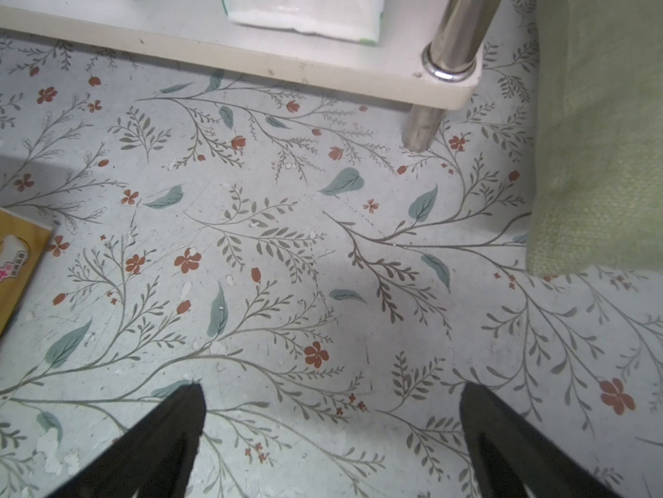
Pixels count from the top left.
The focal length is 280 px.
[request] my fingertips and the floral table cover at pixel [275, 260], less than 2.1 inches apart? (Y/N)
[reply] N
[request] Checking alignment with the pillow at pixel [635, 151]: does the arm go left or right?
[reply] right
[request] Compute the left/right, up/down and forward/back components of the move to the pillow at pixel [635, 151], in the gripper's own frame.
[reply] 4.9 inches to the right, then 2.7 inches up, then 2.2 inches forward
